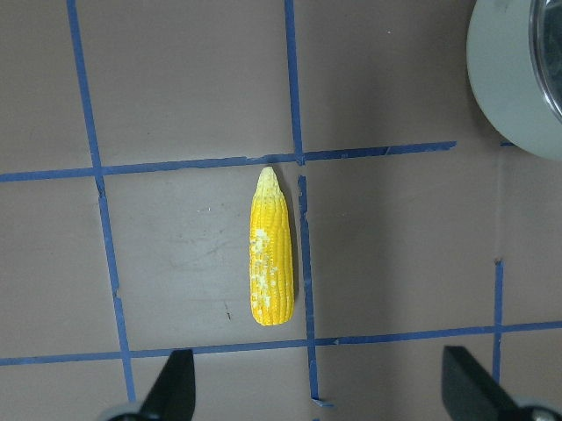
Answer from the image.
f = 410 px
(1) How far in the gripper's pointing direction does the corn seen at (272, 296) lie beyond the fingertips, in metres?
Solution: 0.307 m
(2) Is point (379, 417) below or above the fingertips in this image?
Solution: below
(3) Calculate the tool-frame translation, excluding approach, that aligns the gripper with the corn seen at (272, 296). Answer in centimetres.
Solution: left: 2.5 cm; down: 7.3 cm
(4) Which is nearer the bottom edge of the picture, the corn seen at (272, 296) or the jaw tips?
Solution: the jaw tips
